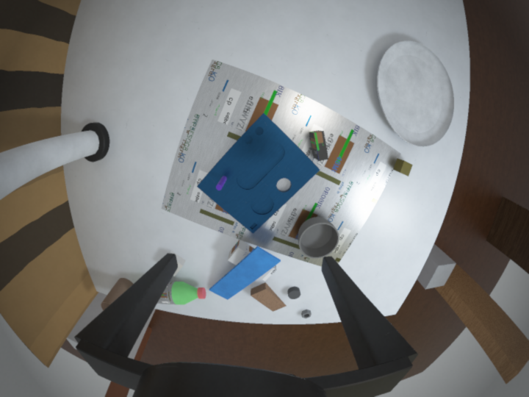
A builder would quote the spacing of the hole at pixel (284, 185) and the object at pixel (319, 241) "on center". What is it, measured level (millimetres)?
136
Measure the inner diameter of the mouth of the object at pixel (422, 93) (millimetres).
241
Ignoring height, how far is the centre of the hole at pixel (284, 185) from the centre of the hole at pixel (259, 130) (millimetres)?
115
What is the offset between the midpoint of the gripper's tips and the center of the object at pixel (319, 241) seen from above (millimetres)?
194
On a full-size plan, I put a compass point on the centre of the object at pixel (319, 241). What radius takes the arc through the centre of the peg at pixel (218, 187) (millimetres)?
230
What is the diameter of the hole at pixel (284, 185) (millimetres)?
29
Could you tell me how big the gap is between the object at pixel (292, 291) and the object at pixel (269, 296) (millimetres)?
28
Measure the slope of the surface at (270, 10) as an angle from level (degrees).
0
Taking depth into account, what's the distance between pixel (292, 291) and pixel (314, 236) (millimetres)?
164
